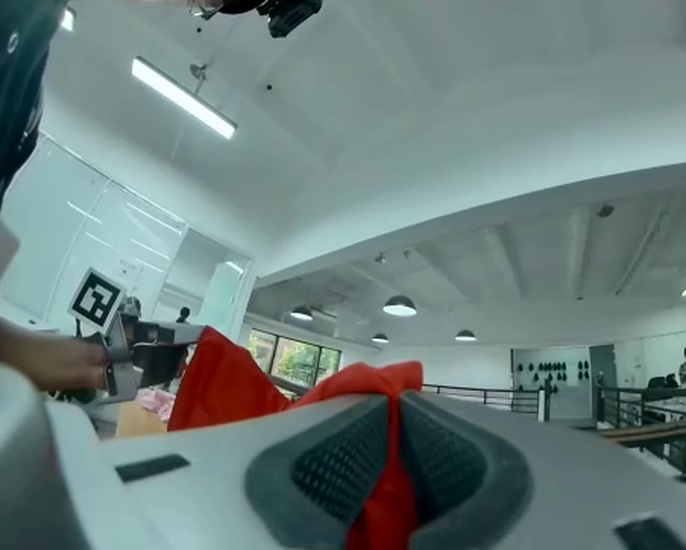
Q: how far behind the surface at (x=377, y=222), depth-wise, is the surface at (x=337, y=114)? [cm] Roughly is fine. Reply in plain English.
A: Relative to the surface at (x=377, y=222), the surface at (x=337, y=114) is further back by 64 cm.
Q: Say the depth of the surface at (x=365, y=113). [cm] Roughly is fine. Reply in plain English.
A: The surface at (x=365, y=113) has a depth from the camera of 241 cm.
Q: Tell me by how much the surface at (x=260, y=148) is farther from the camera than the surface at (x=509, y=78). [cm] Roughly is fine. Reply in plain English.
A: Relative to the camera, the surface at (x=260, y=148) is deeper than the surface at (x=509, y=78) by 172 cm.
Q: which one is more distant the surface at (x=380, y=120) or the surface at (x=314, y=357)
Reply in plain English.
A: For the surface at (x=380, y=120) versus the surface at (x=314, y=357), the deeper object is the surface at (x=314, y=357).
